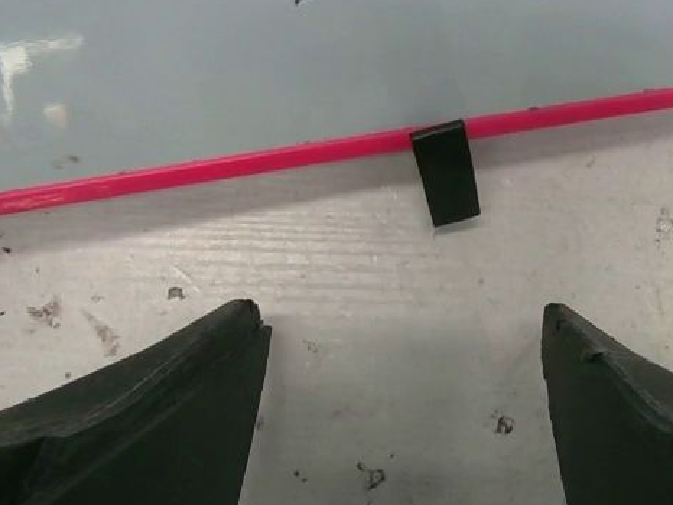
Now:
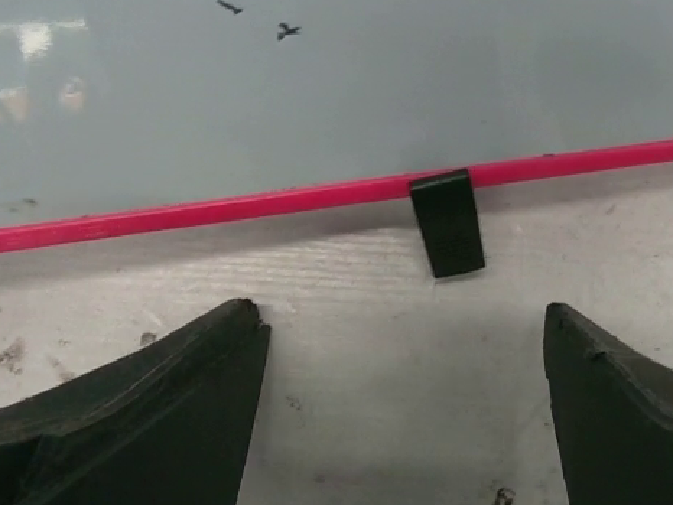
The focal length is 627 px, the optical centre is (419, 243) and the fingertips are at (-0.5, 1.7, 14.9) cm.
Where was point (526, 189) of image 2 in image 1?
[514, 143]
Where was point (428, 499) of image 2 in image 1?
[435, 429]
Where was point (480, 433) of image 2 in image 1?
[480, 370]
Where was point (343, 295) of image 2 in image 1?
[351, 247]
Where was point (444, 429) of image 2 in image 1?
[447, 365]
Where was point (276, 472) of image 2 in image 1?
[295, 412]
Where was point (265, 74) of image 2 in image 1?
[279, 35]
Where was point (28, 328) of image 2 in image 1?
[63, 286]
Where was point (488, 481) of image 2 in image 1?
[490, 411]
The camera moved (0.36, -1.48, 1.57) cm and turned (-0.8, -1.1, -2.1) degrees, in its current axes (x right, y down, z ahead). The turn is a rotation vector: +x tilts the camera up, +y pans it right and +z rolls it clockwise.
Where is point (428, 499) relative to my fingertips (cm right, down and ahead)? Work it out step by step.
In image 1: (435, 429)
Lens distortion: small
Without the rotation = (435, 429) rotated by (0.8, 1.1, 2.1) degrees = (440, 420)
Shift in y = 420 - 499 = -79 px
Pixels from centre = 420 - 243 = 177 px
Depth = (focal length * move down - pixels from centre * move ahead) / shift = (627 * (-1.48) - 177 * 1.57) / (-79) = (-927.96 - 277.89) / (-79) = -1205.85 / (-79) = 15.3 cm
Right of the camera = (x - centre x) * depth / focal length = (428 - 419) * 15.3 / 627 = 0.2 cm
Down from the camera = (y - centre y) * depth / focal length = (499 - 243) * 15.3 / 627 = 6.2 cm
Offset = (right, down, depth) - fingertips = (0.2, 6.2, 15.3) - (-0.5, 1.7, 14.9) = (0.7, 4.5, 0.4) cm
Between the fingers? no
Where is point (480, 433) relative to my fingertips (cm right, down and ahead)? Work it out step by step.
In image 1: (480, 370)
Lens distortion: small
Without the rotation = (480, 370) rotated by (0.8, 1.1, 2.1) degrees = (487, 364)
Shift in y = 364 - 433 = -69 px
Pixels from centre = 364 - 243 = 121 px
Depth = (focal length * move down - pixels from centre * move ahead) / shift = (627 * (-1.48) - 121 * 1.57) / (-69) = (-927.96 - 189.97) / (-69) = -1117.93 / (-69) = 16.2 cm
Right of the camera = (x - centre x) * depth / focal length = (480 - 419) * 16.2 / 627 = 1.6 cm
Down from the camera = (y - centre y) * depth / focal length = (433 - 243) * 16.2 / 627 = 4.9 cm
Offset = (right, down, depth) - fingertips = (1.6, 4.9, 16.2) - (-0.5, 1.7, 14.9) = (2.1, 3.2, 1.3) cm
Between the fingers? no
